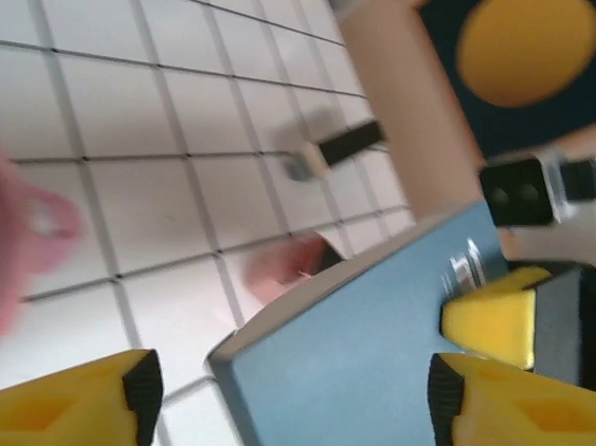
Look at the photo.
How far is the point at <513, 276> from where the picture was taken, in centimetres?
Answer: 20.5 cm
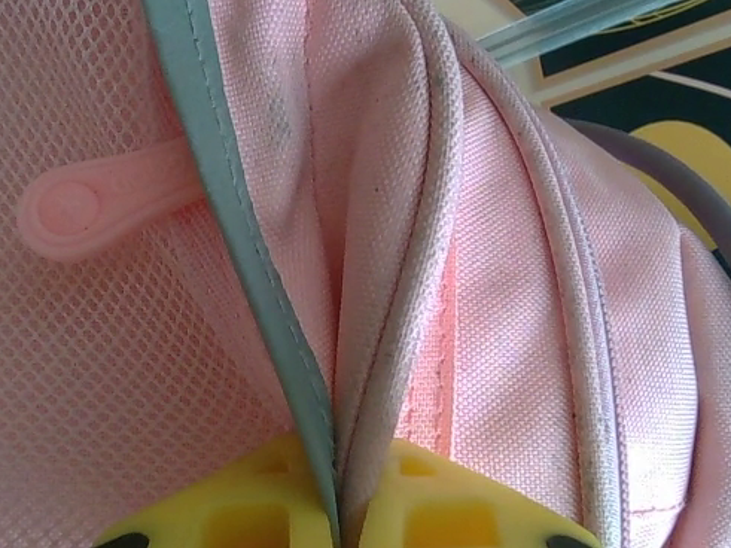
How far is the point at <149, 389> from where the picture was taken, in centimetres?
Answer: 10.6 cm
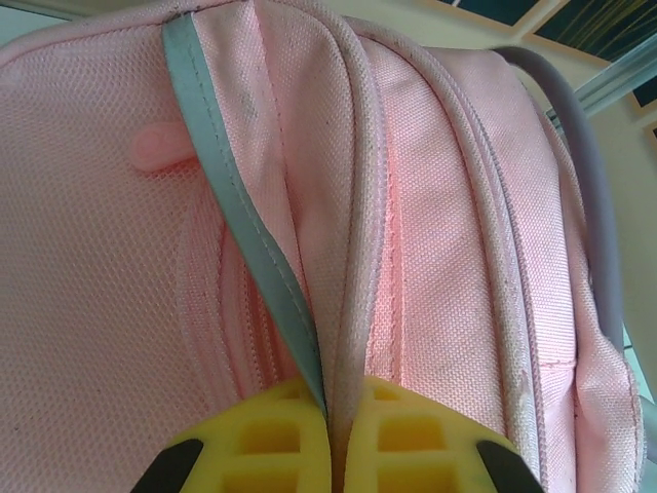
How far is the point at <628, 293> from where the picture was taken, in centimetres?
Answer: 65.5 cm
